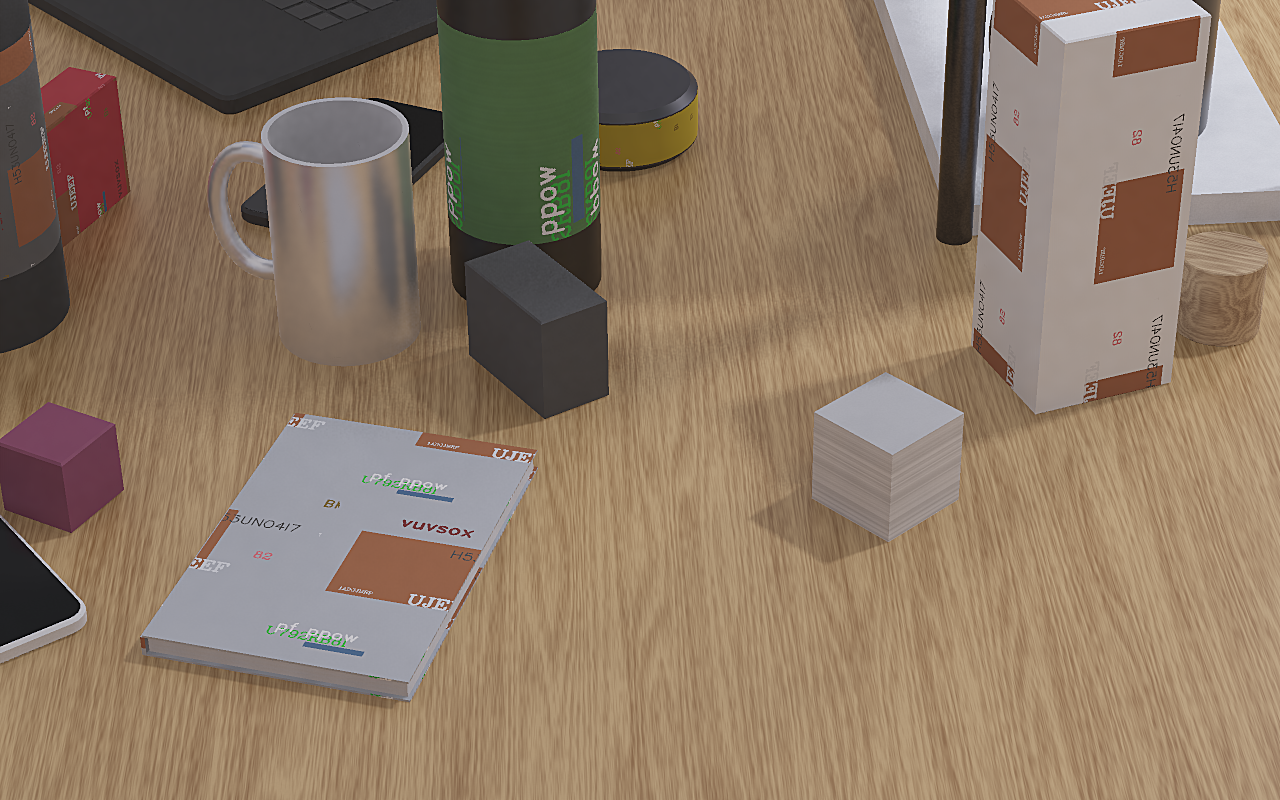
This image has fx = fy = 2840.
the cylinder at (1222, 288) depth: 1.35 m
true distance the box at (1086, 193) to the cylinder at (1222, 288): 0.12 m
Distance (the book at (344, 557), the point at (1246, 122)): 0.59 m
